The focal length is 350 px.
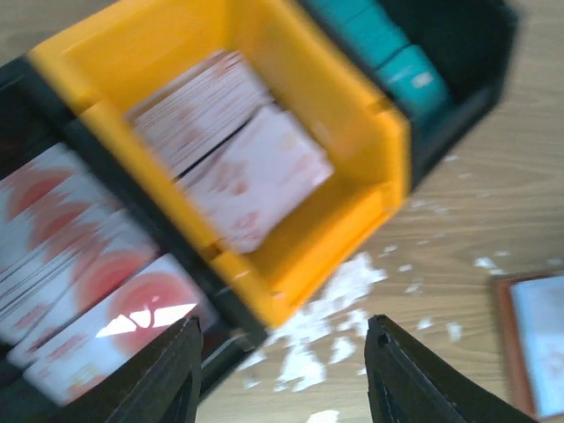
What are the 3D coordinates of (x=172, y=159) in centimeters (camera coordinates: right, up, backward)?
(-6.8, 3.5, -21.8)

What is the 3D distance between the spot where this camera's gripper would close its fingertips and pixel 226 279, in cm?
6.4

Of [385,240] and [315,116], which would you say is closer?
[315,116]

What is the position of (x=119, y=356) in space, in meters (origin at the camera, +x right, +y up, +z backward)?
(-0.092, -0.080, -0.195)

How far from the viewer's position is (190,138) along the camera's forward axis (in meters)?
0.222

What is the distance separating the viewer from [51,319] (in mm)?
189

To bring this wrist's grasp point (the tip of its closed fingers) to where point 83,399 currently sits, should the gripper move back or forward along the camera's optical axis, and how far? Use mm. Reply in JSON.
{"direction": "back", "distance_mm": 39}

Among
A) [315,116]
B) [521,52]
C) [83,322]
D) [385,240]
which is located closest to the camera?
[83,322]

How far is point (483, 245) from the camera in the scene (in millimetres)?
271

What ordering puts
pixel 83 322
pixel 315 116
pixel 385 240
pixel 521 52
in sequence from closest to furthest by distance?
1. pixel 83 322
2. pixel 315 116
3. pixel 385 240
4. pixel 521 52

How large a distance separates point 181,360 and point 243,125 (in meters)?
0.178

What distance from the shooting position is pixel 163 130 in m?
0.221

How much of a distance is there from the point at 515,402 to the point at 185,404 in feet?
0.895

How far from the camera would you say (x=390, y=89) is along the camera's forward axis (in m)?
0.187

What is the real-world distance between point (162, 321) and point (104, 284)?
0.039 m

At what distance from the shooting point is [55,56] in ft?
0.518

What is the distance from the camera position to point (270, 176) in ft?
0.754

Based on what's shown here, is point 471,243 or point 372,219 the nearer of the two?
point 372,219

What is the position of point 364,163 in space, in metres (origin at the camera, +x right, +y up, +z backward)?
(0.052, 0.032, -0.215)

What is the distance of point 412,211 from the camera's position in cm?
26.4

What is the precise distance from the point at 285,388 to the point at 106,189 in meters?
0.169

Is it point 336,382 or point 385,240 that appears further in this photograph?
point 385,240

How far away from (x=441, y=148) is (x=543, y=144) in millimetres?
138

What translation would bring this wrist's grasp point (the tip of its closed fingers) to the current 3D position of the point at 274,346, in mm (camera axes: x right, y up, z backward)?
(-5, -53, -133)

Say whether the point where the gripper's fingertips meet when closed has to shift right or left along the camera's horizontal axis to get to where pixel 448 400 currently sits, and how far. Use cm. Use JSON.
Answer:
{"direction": "right", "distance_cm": 2.6}

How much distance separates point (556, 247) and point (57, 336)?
0.366 meters

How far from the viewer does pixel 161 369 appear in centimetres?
6.9
